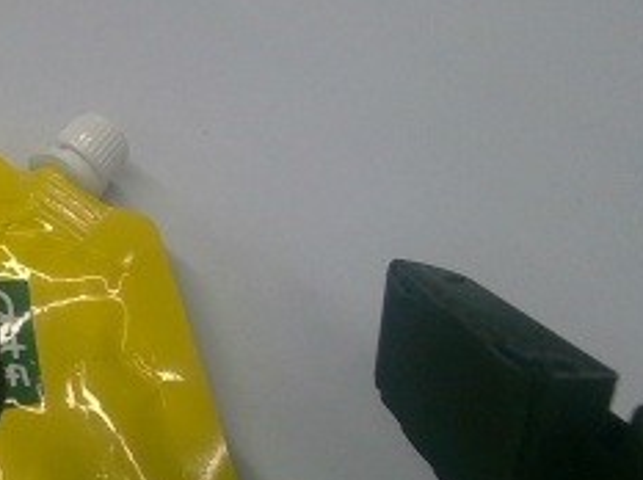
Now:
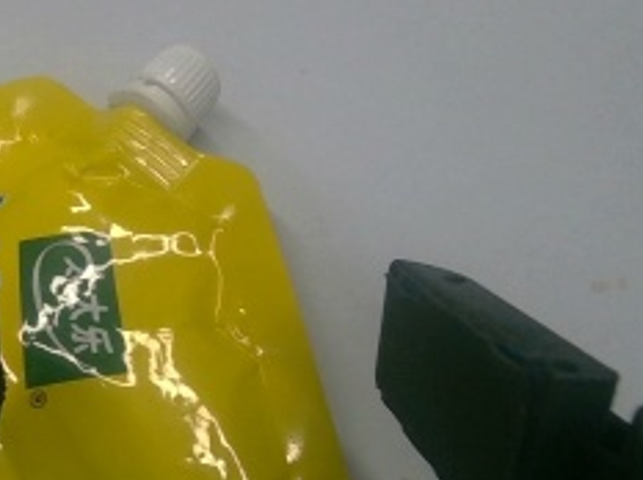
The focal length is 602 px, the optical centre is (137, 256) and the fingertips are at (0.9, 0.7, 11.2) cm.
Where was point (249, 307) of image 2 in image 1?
[151, 341]
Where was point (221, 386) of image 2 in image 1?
[126, 410]
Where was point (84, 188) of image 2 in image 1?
[7, 242]
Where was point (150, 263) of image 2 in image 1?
[65, 305]
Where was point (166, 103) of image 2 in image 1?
[79, 165]
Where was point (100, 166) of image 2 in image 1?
[21, 222]
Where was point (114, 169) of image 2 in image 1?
[34, 224]
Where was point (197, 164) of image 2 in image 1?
[106, 217]
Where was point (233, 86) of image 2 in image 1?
[141, 147]
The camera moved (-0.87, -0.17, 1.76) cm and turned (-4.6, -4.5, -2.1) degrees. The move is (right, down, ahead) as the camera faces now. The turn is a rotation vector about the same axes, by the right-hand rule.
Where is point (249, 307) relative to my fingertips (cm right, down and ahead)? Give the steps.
Same point in image 1: (151, 341)
Lens distortion: small
Corrected for the turn = (151, 341) rotated by (4.6, 4.5, 2.1) degrees = (196, 294)
Shift in x = 196 - 249 = -53 px
Pixels from centre = 196 - 137 = 59 px
Depth = (focal length · move right - pixels from centre · move ahead) / shift = (602 · (-0.87) - 59 · 1.76) / (-53) = (-523.74 - 103.84) / (-53) = -627.58 / (-53) = 11.8 cm
Right of the camera = (x - centre x) · depth / focal length = (249 - 137) · 11.8 / 602 = 2.2 cm
Down from the camera = (y - centre y) · depth / focal length = (307 - 256) · 11.8 / 602 = 1.0 cm
From the fingertips = (right, down, depth) - fingertips = (2.2, 1.0, 11.8) - (0.9, 0.7, 11.2) = (1.3, 0.3, 0.6) cm
Between the fingers? yes
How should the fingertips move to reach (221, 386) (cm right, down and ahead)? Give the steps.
Same point in image 1: (126, 410)
Lens distortion: small
Corrected for the turn = (126, 410) rotated by (4.6, 4.5, 2.1) degrees = (168, 360)
Shift in x = 168 - 221 = -53 px
Pixels from centre = 168 - 137 = 31 px
Depth = (focal length · move right - pixels from centre · move ahead) / shift = (602 · (-0.87) - 31 · 1.76) / (-53) = (-523.74 - 54.56) / (-53) = -578.3 / (-53) = 10.9 cm
Right of the camera = (x - centre x) · depth / focal length = (221 - 137) · 10.9 / 602 = 1.5 cm
Down from the camera = (y - centre y) · depth / focal length = (386 - 256) · 10.9 / 602 = 2.4 cm
From the fingertips = (right, down, depth) - fingertips = (1.5, 2.4, 10.9) - (0.9, 0.7, 11.2) = (0.6, 1.7, -0.3) cm
Between the fingers? maybe
